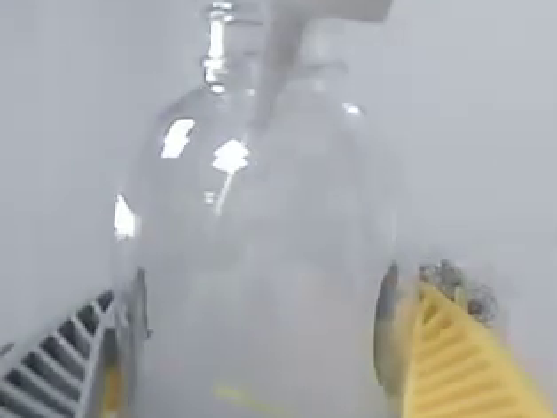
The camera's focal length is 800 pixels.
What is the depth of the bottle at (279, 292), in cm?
13.1
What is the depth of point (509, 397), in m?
0.119
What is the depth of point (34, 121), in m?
2.192
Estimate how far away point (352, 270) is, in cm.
12.7
